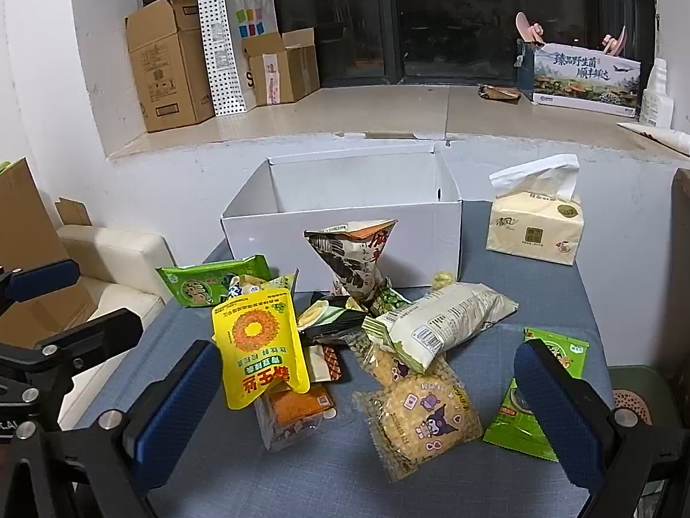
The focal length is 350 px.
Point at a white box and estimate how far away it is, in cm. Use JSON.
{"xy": [299, 193], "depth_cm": 60.4}
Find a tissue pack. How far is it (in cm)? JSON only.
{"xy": [528, 224], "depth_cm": 43.9}
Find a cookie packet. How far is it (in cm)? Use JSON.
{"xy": [210, 284], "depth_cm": 42.1}
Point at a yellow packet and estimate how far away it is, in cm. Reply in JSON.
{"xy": [257, 341], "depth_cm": 30.9}
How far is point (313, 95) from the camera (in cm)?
97.4
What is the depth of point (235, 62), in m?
0.827
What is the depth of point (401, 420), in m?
0.264
